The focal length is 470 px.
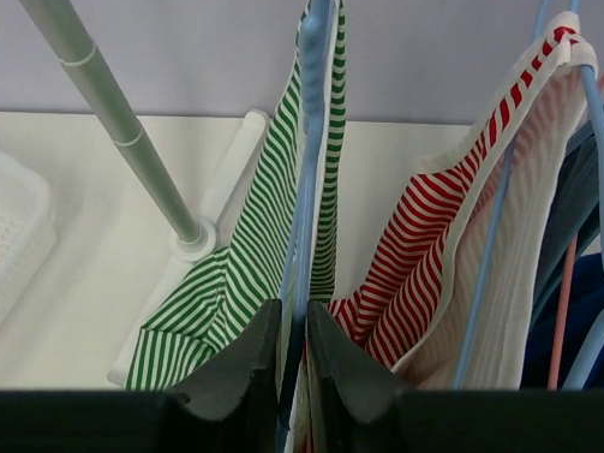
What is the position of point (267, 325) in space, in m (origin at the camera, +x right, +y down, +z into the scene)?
(-0.009, 0.024, 0.115)

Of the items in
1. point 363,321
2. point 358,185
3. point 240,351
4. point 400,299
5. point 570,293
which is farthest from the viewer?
point 358,185

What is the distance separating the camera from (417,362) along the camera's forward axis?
31.4 cm

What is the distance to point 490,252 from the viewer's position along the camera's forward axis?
23.5 centimetres

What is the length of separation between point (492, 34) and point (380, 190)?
207 millimetres

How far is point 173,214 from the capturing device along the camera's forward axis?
44.9cm

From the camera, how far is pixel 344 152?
611 mm

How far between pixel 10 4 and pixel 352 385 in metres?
0.546

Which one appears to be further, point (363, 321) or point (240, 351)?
point (363, 321)

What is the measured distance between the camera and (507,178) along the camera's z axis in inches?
9.31

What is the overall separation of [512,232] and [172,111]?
511 mm

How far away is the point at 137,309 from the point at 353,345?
19.08 inches

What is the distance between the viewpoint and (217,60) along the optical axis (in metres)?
0.532

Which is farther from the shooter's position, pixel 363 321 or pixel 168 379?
pixel 168 379

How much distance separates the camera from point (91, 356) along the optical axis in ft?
1.698

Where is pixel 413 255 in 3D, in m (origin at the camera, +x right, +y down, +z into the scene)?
(0.089, 0.023, 0.374)

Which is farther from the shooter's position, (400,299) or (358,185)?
(358,185)

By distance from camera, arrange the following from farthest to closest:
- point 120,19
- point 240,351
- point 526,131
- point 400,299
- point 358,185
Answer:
1. point 358,185
2. point 120,19
3. point 400,299
4. point 526,131
5. point 240,351

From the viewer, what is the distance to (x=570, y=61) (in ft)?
0.634

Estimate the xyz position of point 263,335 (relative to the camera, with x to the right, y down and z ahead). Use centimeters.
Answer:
(-0.9, 2.5, 10.8)

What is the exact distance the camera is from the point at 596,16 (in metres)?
0.454

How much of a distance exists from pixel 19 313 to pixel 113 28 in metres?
0.336

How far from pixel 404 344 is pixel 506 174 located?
155mm
